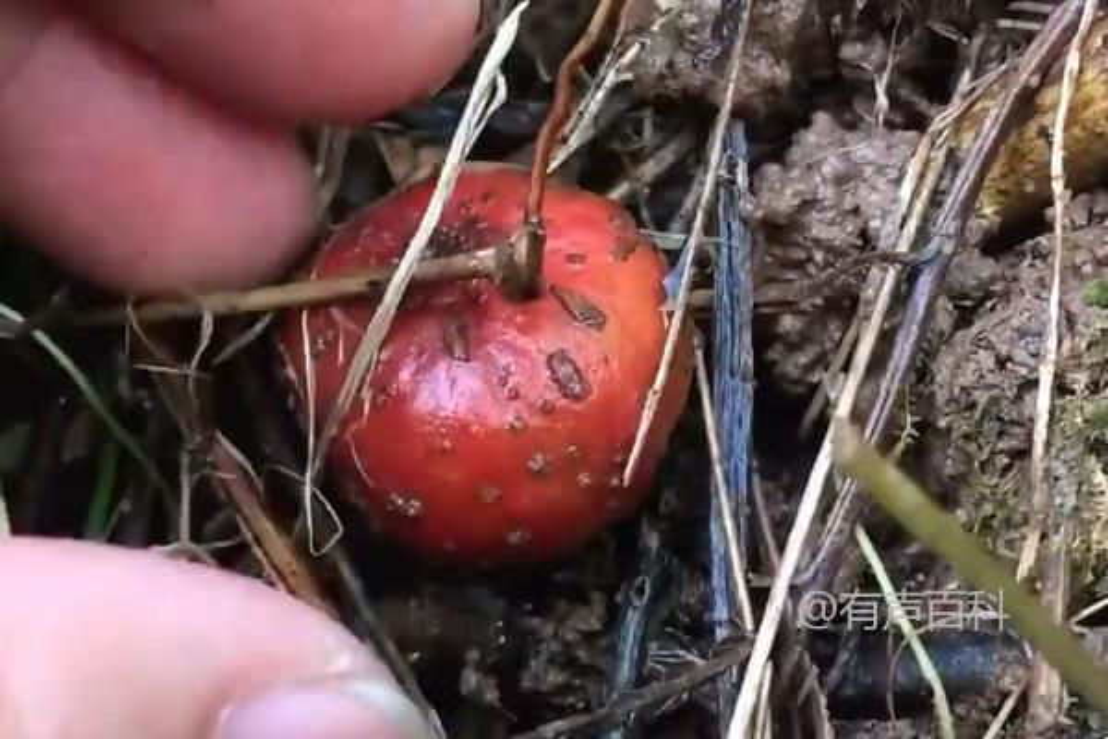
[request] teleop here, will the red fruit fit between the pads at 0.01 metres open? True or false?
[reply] False
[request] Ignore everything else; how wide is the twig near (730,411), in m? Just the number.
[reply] 0.003
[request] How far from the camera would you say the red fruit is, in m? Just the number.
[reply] 0.167
